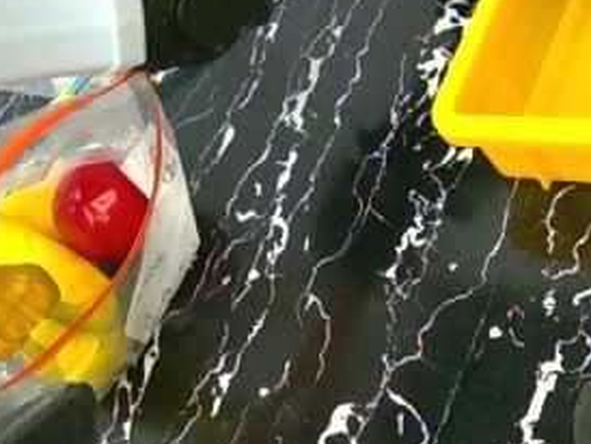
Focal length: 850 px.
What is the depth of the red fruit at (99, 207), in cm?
55.7
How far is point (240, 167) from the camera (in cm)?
57.9
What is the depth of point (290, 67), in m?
0.603
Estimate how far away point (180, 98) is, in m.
0.656
